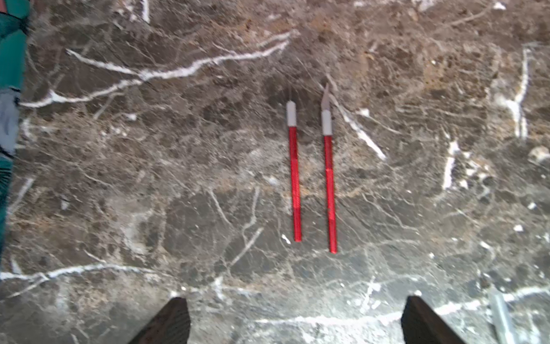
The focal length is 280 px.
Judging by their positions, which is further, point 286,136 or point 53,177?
point 53,177

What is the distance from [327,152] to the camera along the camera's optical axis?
242mm

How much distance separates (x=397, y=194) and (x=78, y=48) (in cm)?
34.2

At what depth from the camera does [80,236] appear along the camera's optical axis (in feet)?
0.956

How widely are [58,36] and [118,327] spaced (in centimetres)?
27.9

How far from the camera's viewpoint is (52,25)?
11.87 inches

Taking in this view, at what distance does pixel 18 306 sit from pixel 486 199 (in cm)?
44.4

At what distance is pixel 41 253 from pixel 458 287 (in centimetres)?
38.7

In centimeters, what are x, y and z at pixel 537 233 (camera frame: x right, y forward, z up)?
(21.3, 21.5, -4.6)

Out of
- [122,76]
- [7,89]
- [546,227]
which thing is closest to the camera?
[546,227]

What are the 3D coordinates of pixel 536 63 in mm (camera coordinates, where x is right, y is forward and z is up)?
(220, 215, 85)

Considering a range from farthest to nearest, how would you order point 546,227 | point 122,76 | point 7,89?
1. point 7,89
2. point 122,76
3. point 546,227

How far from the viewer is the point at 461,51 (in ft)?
0.743

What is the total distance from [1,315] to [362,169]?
37.6 centimetres

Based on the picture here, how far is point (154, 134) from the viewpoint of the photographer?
0.914 ft

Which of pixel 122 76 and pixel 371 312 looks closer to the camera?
pixel 371 312

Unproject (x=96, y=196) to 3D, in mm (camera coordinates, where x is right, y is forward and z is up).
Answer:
(-172, 289, -21)

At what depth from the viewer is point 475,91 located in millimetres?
224

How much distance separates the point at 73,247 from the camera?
11.51 inches

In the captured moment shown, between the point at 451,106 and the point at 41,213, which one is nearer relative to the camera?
the point at 451,106

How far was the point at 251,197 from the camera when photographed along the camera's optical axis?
0.853 ft

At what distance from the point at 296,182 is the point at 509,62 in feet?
0.672

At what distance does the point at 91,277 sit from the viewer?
11.34 inches
